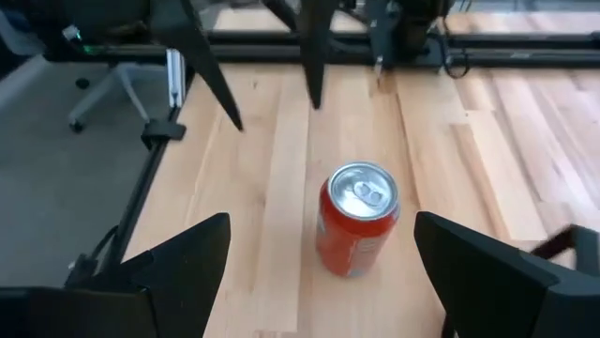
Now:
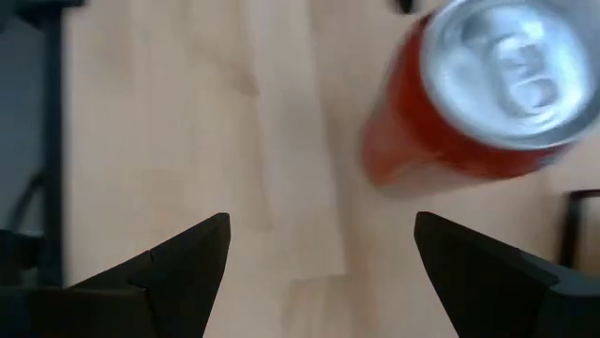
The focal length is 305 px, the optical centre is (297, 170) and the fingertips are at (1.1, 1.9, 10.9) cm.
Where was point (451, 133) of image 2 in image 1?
[348, 219]
